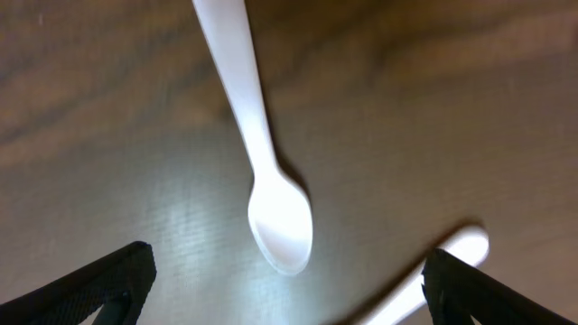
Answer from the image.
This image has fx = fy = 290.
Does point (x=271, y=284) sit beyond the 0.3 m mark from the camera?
no
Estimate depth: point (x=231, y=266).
0.171 m
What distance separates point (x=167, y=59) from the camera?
0.139 m
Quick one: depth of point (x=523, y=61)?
0.147 m
